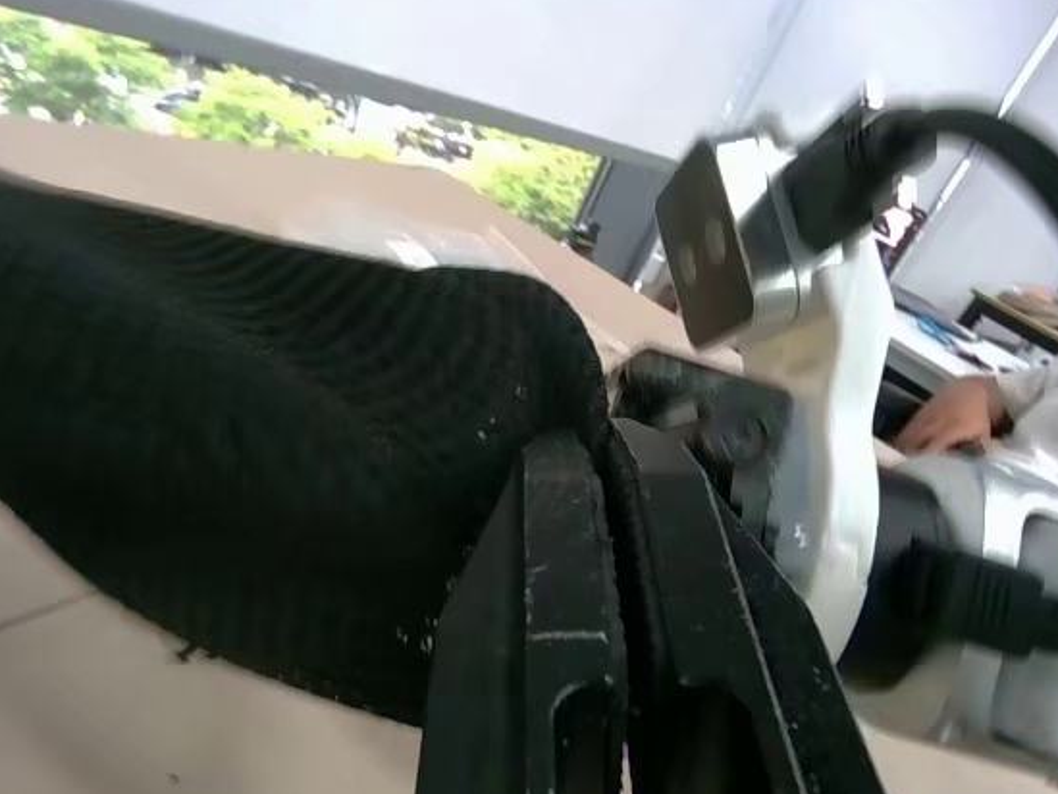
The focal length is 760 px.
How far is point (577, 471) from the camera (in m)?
0.08
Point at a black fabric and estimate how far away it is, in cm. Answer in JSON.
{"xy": [257, 434], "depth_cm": 9.5}
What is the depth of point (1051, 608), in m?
0.13
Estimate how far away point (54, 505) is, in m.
0.10
